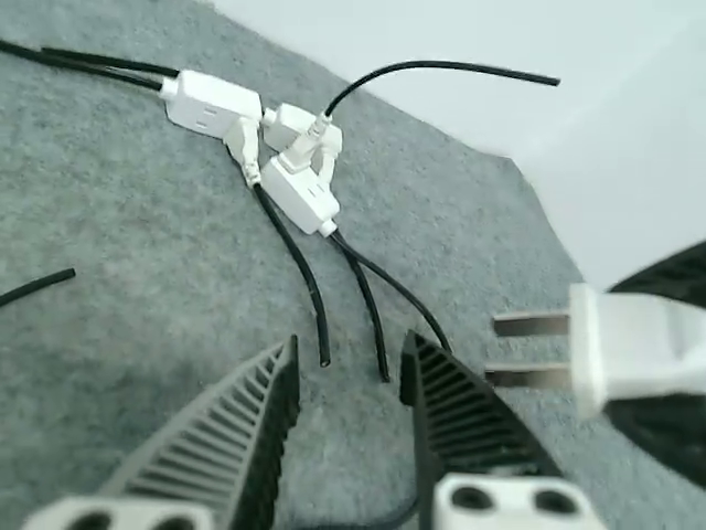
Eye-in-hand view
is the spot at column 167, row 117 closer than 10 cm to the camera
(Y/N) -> N.
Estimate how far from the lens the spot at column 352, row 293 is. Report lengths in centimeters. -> 23.3 cm.
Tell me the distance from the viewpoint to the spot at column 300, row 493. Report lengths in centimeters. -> 17.4 cm.
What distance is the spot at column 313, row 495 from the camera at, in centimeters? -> 17.6 cm.
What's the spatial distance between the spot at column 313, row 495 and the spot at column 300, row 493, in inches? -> 0.2 in.
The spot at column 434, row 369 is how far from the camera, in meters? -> 0.111 m.
